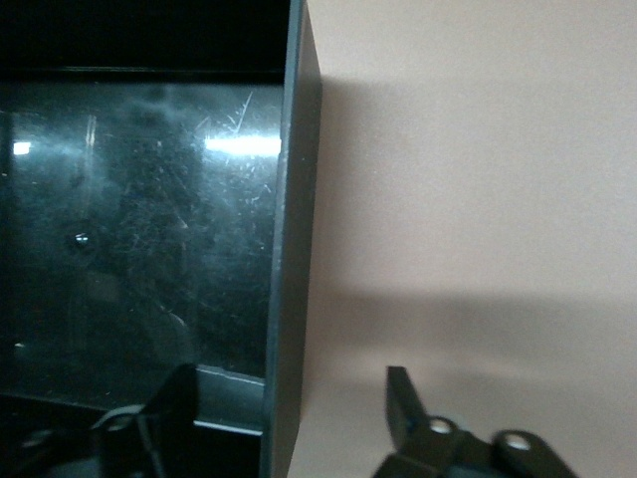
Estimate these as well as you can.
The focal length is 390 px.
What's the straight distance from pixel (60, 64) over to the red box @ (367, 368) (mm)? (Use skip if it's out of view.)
skip

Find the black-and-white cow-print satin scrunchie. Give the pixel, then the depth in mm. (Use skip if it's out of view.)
skip

Based on this photo, what's the distance between pixel (185, 340) and the box @ (284, 250) (mm)? (Use skip if it's out of view.)
That's roughly 144 millimeters.

Is pixel (476, 382) less than 100 millimeters from the camera?
no

